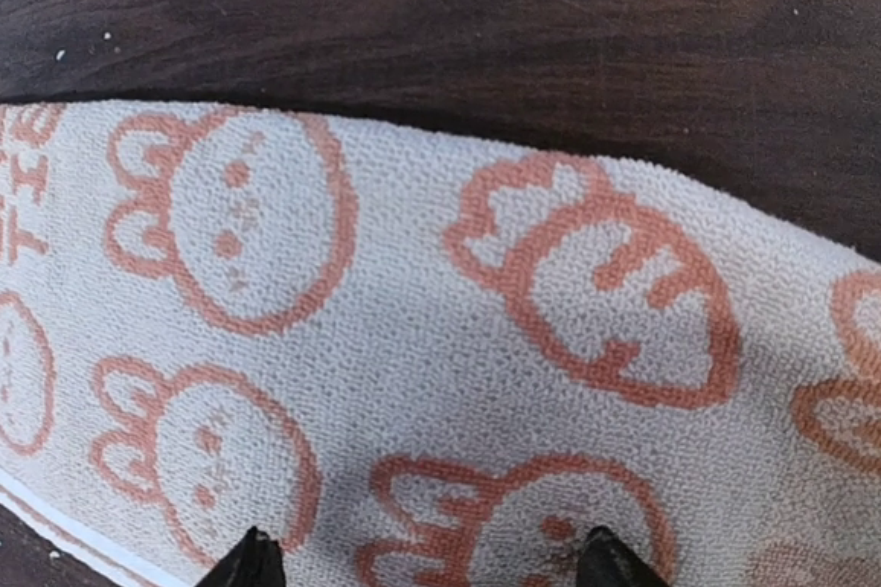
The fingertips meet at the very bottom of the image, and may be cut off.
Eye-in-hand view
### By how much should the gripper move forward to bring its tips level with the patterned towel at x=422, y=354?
0.7 inches.

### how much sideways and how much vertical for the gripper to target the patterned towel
0.0 inches left; 1.4 inches up.

